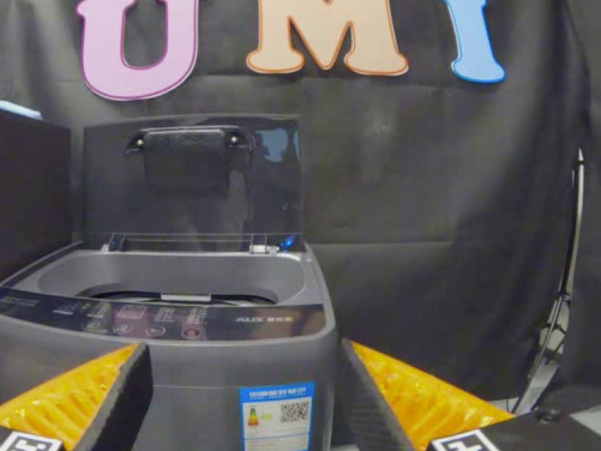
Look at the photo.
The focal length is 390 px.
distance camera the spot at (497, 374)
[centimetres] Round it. Approx. 95 cm
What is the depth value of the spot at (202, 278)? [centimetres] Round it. Approx. 53 cm
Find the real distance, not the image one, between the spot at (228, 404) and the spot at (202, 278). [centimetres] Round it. Approx. 26 cm
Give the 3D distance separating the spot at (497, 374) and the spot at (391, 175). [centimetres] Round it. Approx. 74 cm
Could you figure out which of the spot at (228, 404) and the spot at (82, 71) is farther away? The spot at (82, 71)
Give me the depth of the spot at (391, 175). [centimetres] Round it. Approx. 77 cm
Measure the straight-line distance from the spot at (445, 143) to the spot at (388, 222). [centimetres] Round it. Approx. 23 cm
